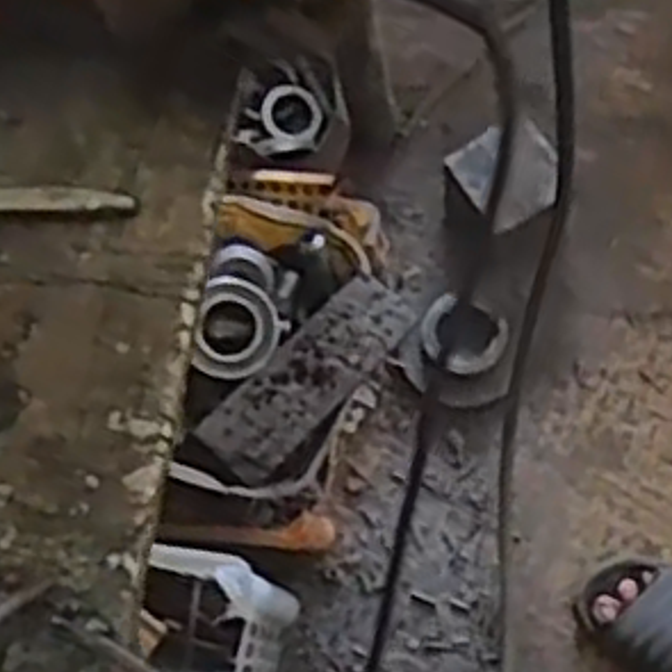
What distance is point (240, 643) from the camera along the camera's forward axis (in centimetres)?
111.7

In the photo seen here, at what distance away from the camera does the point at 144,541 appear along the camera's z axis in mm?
438

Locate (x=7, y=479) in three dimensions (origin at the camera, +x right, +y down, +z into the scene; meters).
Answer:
(-0.108, 0.048, 0.449)

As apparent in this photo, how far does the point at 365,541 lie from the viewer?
1.291 metres

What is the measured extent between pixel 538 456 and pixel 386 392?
16.6 cm

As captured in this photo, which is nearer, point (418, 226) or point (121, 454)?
point (121, 454)

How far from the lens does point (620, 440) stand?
1305 mm

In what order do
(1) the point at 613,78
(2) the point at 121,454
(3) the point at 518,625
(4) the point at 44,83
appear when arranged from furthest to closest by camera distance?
(1) the point at 613,78 → (3) the point at 518,625 → (4) the point at 44,83 → (2) the point at 121,454

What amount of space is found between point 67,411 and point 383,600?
0.875 meters

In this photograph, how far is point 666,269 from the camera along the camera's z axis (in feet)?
4.420

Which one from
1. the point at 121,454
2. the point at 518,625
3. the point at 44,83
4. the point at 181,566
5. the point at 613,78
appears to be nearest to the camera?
the point at 121,454

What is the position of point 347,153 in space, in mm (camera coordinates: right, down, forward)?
(12, -189, 1367)

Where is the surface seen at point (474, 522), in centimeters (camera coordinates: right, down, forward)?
(13.8, 18.5, 129.6)

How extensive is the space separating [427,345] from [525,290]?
0.380 ft

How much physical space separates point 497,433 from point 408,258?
7.95 inches

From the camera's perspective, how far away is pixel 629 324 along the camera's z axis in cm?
133.6

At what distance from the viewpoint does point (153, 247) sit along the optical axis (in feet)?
1.533

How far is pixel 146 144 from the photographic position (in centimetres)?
47.9

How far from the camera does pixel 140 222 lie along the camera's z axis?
1.542 feet

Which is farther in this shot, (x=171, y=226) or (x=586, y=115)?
(x=586, y=115)

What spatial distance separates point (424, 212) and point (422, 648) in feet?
1.463

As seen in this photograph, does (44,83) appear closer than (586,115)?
Yes

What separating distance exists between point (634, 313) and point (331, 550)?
0.392m
